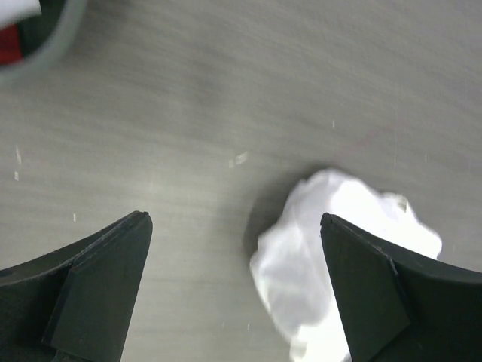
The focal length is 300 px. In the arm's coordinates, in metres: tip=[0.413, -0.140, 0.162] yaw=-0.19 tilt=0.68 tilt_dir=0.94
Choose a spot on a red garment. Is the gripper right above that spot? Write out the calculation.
Red garment: at (12, 56)
Going straight down, the gripper lands at: (185, 162)
Error right in the image ≈ -0.124 m
Error up in the image ≈ 0.087 m
Image right, in the arm's axes = (cos(yaw), sin(yaw)) = (cos(-0.19), sin(-0.19)) = (0.982, -0.189)
Image up, in the arm's axes = (-sin(yaw), cos(yaw)) = (0.189, 0.982)
Move = error right × image right + error up × image up = -0.124 × (0.982, -0.189) + 0.087 × (0.189, 0.982) = (-0.105, 0.109) m
Goal = tip + move = (0.413, -0.140) + (-0.105, 0.109) = (0.308, -0.031) m
Length of the move = √((-0.105)² + 0.109²) = 0.151 m
Lined up (within 0.02 m)? 0.151 ≥ 0.02, so no
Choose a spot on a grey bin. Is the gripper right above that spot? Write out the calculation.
Grey bin: at (49, 49)
Going straight down, the gripper lands at: (185, 162)
Error right in the image ≈ -0.100 m
Error up in the image ≈ 0.094 m
Image right, in the arm's axes = (cos(yaw), sin(yaw)) = (cos(-0.19), sin(-0.19)) = (0.982, -0.189)
Image up, in the arm's axes = (-sin(yaw), cos(yaw)) = (0.189, 0.982)
Move = error right × image right + error up × image up = -0.100 × (0.982, -0.189) + 0.094 × (0.189, 0.982) = (-0.080, 0.111) m
Goal = tip + move = (0.413, -0.140) + (-0.080, 0.111) = (0.333, -0.029) m
Length of the move = √((-0.080)² + 0.111²) = 0.137 m
Lined up (within 0.02 m)? 0.137 ≥ 0.02, so no
